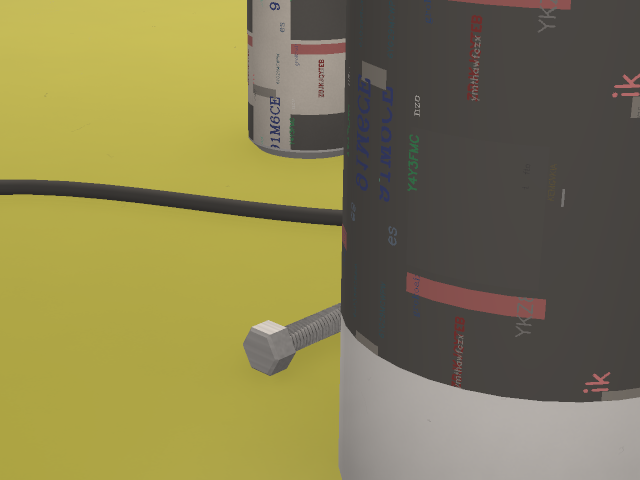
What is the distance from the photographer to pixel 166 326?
1.187ft

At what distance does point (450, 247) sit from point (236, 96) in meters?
0.41

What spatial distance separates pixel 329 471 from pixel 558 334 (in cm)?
7.9

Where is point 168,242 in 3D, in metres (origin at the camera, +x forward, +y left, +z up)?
(0.428, 0.053, -0.001)

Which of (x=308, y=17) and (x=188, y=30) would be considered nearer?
(x=308, y=17)

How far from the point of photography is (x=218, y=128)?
0.57 m

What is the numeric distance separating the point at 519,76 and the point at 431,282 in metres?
0.04

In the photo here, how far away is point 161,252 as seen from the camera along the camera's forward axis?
1.373 ft

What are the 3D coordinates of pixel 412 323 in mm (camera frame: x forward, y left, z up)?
(243, -19, -17)

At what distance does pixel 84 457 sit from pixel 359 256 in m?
0.09

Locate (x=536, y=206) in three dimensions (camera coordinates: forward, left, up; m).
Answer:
(0.222, -0.040, 0.006)

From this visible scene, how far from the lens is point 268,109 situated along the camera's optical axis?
1.703 ft

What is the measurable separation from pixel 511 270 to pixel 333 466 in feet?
0.28

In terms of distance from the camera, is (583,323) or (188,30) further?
(188,30)

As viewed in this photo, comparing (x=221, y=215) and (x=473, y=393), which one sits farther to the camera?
(x=221, y=215)

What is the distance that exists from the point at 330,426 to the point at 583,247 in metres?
0.10

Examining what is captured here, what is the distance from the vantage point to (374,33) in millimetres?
234

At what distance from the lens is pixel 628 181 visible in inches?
8.67

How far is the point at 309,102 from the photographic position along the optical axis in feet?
1.68

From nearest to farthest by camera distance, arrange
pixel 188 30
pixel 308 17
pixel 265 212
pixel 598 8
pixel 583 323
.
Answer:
pixel 598 8 → pixel 583 323 → pixel 265 212 → pixel 308 17 → pixel 188 30

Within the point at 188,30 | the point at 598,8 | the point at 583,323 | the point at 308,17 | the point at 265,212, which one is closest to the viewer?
the point at 598,8

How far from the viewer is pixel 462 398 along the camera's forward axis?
24.1 centimetres

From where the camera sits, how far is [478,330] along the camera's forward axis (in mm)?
234
